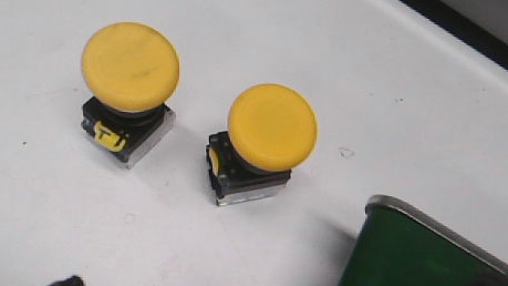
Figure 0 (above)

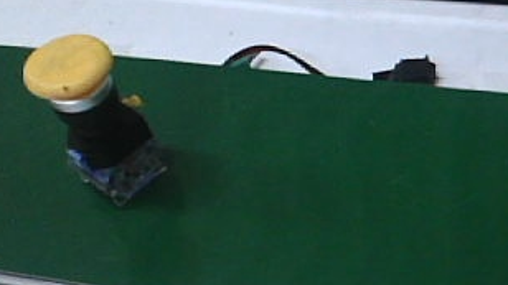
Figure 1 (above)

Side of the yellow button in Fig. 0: left.
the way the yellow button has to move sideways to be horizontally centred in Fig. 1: right.
